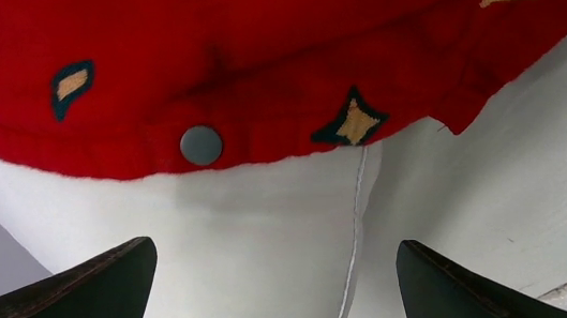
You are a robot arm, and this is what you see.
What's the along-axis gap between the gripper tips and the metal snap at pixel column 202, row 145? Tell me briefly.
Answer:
20 millimeters from the fingertips.
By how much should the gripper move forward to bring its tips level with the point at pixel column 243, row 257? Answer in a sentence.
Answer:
The point at pixel column 243, row 257 is 13 millimeters ahead.
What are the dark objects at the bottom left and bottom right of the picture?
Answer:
Gripper fingers
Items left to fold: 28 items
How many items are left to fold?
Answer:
There are 28 items left to fold.
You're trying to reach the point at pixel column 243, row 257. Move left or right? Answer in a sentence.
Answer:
I'm going with left.
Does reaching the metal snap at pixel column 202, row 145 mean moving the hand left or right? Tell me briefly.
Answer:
Left, no doubt.
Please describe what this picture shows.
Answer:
A piece of red fabric with dark-edged tan motifs and a round grey fastener lies over a white surface, with two dark gripper fingers visible at the bottom.
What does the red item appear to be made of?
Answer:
Soft cloth
